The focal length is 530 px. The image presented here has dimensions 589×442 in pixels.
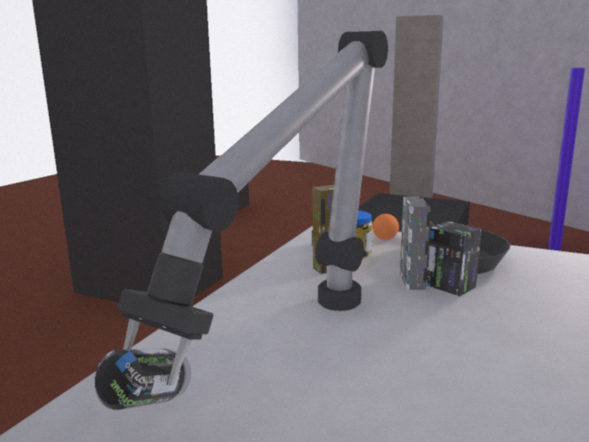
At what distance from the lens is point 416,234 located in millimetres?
1024

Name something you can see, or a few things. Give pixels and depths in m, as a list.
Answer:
- jar [138,378]: 0.565 m
- box [453,258]: 1.014 m
- ball [386,226]: 1.323 m

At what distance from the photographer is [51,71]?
7.973ft

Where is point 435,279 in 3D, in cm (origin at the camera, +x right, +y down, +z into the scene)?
(28.3, 11.7, 105.7)

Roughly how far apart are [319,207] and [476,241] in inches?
12.69

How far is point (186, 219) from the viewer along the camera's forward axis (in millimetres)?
616

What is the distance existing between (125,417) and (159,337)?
209 millimetres

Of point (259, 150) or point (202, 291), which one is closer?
point (259, 150)

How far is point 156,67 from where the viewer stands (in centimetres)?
225.0

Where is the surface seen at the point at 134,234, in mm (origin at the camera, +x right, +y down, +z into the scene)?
(-732, 62, 2475)

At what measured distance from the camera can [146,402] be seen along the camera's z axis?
1.931 ft

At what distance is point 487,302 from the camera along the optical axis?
0.99 metres

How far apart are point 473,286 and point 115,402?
73.6 cm

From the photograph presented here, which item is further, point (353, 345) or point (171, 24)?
point (171, 24)

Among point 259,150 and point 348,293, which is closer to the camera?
point 259,150

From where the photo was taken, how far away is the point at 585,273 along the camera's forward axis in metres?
1.12

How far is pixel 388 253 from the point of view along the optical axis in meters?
1.26

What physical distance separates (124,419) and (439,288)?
636 mm
